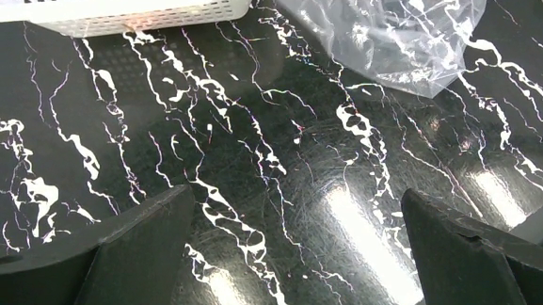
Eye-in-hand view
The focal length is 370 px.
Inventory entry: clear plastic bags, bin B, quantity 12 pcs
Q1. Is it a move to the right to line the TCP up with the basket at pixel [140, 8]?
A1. no

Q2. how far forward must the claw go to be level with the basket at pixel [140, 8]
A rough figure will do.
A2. 19 centimetres

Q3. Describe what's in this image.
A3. A gripper's two dark fingers reach over a glossy black surface with white marble veins, with a white plastic basket at the top left and a clear plastic bag at the top right.

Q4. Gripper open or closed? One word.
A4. Open

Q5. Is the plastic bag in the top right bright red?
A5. No, the plastic bag is clear, not red.

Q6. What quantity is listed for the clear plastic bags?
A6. The listed quantity is 12 pcs.

